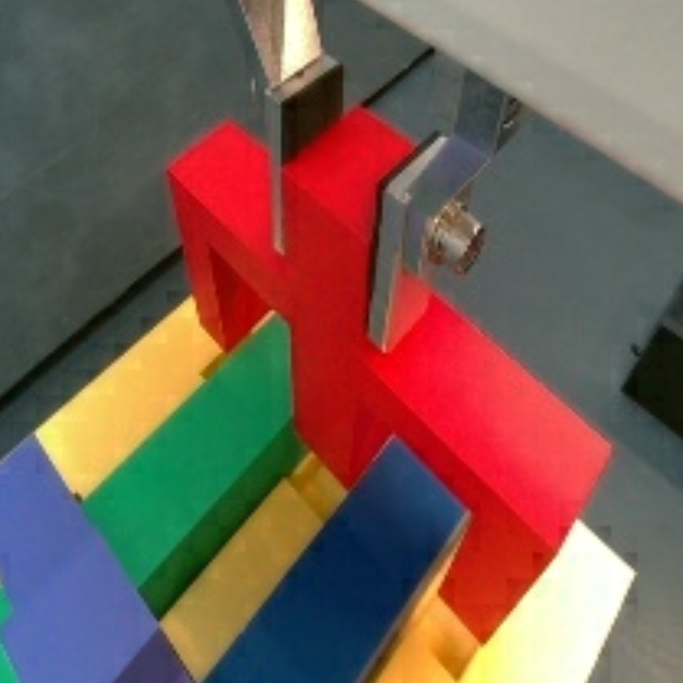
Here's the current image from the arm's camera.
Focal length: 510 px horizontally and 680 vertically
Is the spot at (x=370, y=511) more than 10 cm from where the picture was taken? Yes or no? Yes.
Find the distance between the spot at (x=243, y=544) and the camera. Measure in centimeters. The camera is 21.4 cm from the spot at (x=243, y=544).
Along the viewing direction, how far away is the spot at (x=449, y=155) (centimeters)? 11.1 cm, roughly.
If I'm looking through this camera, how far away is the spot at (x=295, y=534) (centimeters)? The spot at (x=295, y=534) sits about 21.8 cm away.
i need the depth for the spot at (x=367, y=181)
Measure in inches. The spot at (x=367, y=181) sits about 5.2 in away.
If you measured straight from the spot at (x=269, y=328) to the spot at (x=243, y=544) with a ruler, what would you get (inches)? That's roughly 2.9 in.
